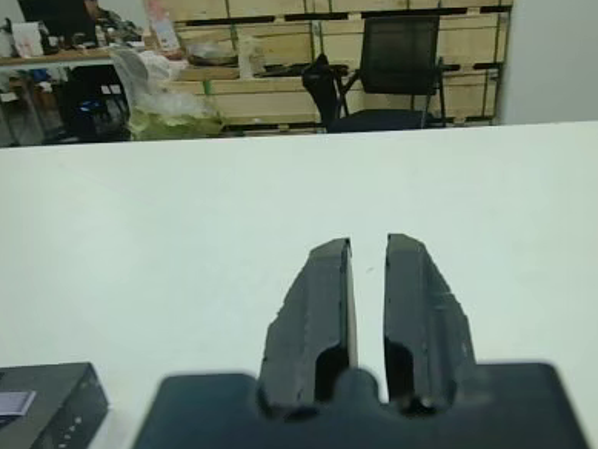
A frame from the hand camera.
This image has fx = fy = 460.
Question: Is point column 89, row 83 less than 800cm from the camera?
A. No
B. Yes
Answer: B. Yes

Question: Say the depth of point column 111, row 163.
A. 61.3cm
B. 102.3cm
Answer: A. 61.3cm

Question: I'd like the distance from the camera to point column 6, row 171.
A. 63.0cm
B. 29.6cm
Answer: A. 63.0cm

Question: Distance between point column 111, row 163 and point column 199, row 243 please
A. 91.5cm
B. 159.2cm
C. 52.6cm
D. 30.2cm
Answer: D. 30.2cm

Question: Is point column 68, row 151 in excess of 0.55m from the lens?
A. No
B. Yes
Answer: B. Yes

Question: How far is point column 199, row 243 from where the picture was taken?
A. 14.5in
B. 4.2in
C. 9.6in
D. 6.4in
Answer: A. 14.5in

